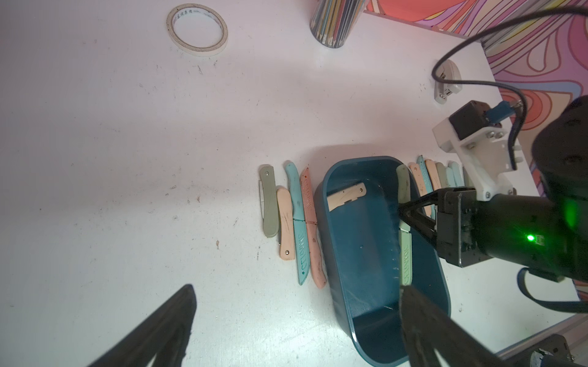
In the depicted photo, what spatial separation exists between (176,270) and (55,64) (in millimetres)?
298

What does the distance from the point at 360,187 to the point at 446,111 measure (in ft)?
1.115

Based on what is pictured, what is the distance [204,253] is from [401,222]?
266 mm

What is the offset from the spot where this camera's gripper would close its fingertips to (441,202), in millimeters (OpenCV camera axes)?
(151, -29, 115)

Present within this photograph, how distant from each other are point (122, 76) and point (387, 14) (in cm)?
61.2

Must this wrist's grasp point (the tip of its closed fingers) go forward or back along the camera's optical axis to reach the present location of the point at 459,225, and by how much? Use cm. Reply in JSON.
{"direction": "forward", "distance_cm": 9.6}

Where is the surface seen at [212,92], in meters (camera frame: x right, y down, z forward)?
(-0.129, -0.130, 0.324)

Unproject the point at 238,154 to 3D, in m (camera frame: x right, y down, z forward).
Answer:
(-0.084, -0.036, 0.312)

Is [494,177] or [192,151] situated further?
[192,151]

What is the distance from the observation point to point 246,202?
0.976 feet

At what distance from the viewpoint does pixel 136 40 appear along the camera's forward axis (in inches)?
12.11

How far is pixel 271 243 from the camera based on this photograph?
29.3cm

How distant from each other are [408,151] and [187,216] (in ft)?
1.357

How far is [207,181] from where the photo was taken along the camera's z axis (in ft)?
0.945

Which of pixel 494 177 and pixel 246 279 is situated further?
pixel 246 279

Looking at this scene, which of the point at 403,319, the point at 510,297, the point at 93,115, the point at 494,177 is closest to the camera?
the point at 403,319

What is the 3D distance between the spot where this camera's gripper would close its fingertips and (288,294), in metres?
0.212

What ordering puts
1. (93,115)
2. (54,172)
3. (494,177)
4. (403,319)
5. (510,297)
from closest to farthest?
1. (403,319)
2. (494,177)
3. (54,172)
4. (93,115)
5. (510,297)

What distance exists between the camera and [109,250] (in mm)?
237

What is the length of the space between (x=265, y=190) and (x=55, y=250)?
0.239 metres

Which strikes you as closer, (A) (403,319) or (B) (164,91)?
(A) (403,319)

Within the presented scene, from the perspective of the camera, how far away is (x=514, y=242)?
171 mm

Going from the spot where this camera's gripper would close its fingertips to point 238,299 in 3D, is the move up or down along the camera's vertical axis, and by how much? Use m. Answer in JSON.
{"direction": "down", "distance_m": 0.093}

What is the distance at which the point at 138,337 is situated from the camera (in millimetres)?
65

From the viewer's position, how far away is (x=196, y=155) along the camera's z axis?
11.51 inches

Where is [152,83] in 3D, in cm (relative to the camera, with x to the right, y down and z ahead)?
(-20.7, -13.3, 29.9)

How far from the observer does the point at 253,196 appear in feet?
0.993
